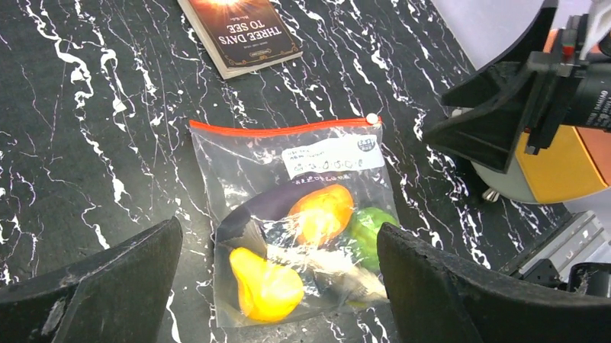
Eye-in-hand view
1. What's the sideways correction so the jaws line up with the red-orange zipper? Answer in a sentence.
The arm's lateral step to align the jaws with the red-orange zipper is 9.9 cm right.
